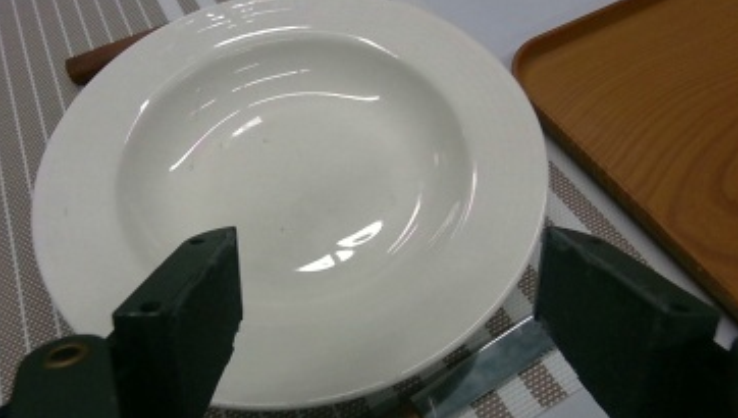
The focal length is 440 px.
Prompt: Order the spot at column 510, row 366 and the spot at column 447, row 164 by distance to the camera: which is closest?
Response: the spot at column 510, row 366

Prompt: What is the distance between the camera and the spot at column 553, row 90 (centimetres)?
Response: 24.1 cm

Prompt: Please tell me the depth of the spot at column 476, row 204 as seen from the camera. In centimetres, please.
Response: 17.6 cm

Prompt: What's the z-distance of the spot at column 168, row 62 from the camera (centimetres)?
Response: 21.3 cm

Prompt: I'd like the distance from the camera to the spot at column 390, row 192. In centimetres, please.
Response: 20.2 cm

Prompt: Length of the straight line joining the spot at column 510, row 366 and the spot at column 174, row 15 (centimetres)?
Response: 28.3 cm

